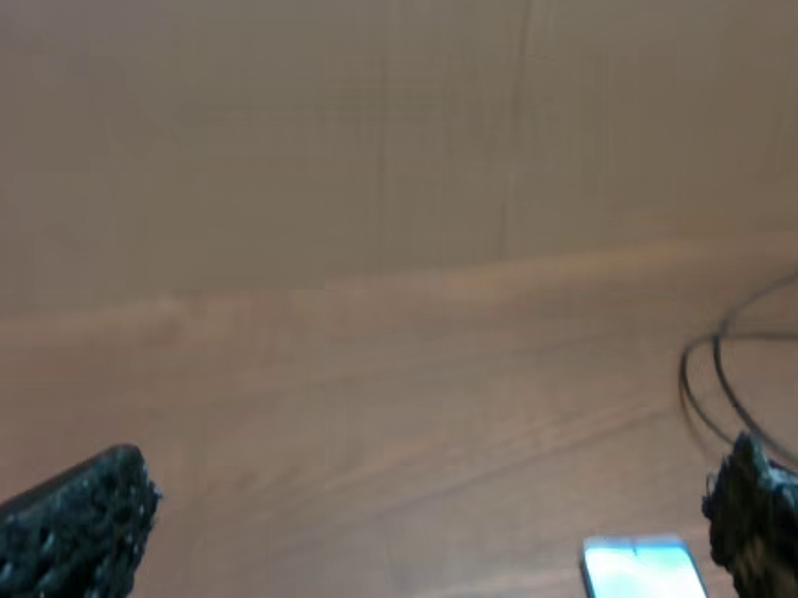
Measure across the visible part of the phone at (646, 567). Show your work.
Physical size ≈ 7.7 cm
Endpoints: (582, 567), (696, 567)
Size in the image = 696 - 582 = 114 px
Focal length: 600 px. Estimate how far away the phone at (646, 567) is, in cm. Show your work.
Depth = focal length · physical size / size in the image = 600 · 7.7 / 114 = 40.5 cm
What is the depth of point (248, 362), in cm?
55.6
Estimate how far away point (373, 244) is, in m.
0.679
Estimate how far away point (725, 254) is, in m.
0.763
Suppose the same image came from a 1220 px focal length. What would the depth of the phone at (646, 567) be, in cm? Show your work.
Depth = focal length · physical size / size in the image = 1220 · 7.7 / 114 = 82.4 cm
